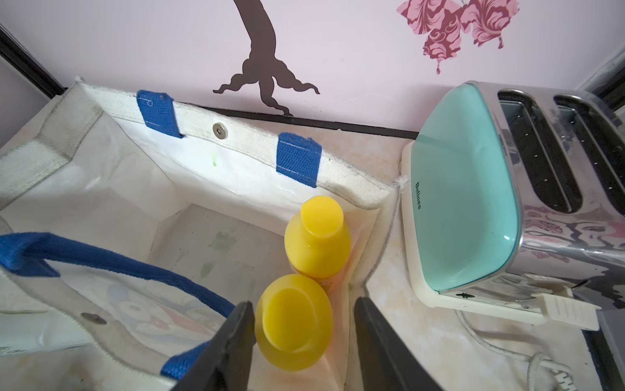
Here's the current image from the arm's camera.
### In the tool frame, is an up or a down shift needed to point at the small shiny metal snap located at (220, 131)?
It's up in the gripper's frame.

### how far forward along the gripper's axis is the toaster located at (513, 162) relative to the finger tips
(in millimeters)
142 millimeters in the pointing direction.

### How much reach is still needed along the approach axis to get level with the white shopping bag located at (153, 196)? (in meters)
Estimated 0.21 meters.

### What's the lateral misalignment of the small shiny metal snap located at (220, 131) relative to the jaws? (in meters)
About 0.08 meters to the left.

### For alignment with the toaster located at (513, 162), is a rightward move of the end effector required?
Yes.

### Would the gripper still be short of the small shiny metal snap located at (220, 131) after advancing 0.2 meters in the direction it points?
No.

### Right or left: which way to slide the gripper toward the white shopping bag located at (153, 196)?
My answer: left.

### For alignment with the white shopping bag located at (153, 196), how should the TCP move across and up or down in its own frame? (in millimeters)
Go 217 millimeters to the left and 61 millimeters down.

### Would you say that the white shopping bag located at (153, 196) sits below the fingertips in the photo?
No.

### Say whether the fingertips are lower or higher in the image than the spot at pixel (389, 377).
In the image, the fingertips appear higher than the spot at pixel (389, 377).

